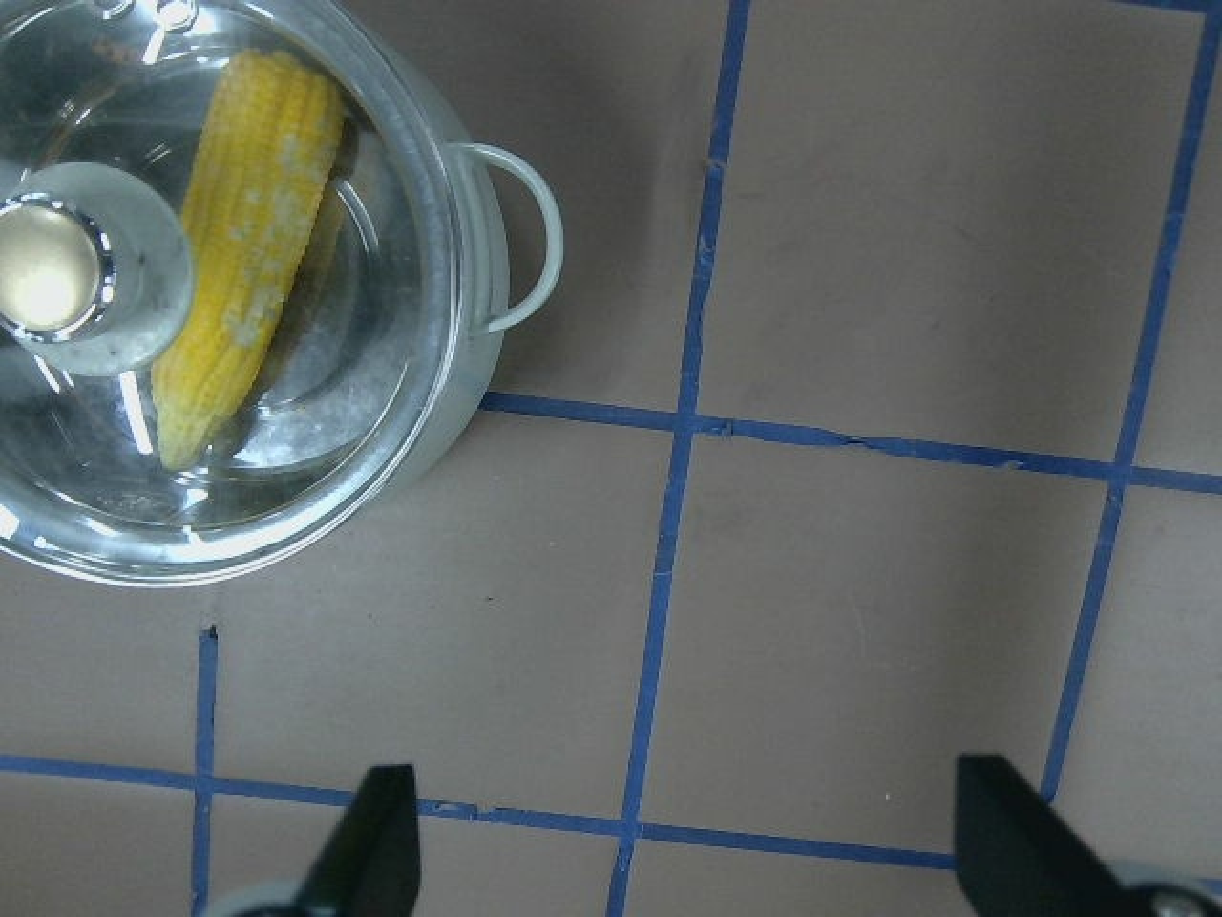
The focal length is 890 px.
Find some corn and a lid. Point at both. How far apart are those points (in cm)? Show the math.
Corn: at (273, 125), depth ≈ 35.9 cm
Lid: at (107, 81), depth ≈ 37.7 cm
Offset across the image ≈ 8.3 cm
Depth offset = 37.7 − 35.9 = 1.8 cm
Straight-line distance = √(offset across the image² + depth offset²) = √(8.3² + 1.8²) = 8.5 cm
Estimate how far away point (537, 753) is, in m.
0.508
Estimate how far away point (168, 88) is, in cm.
38.3
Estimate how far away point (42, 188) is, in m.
0.280
